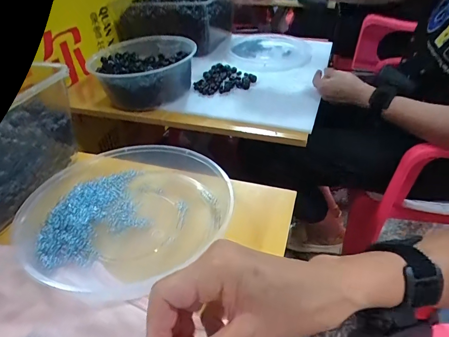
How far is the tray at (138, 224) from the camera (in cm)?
39.5
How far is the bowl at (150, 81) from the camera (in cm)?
76.9
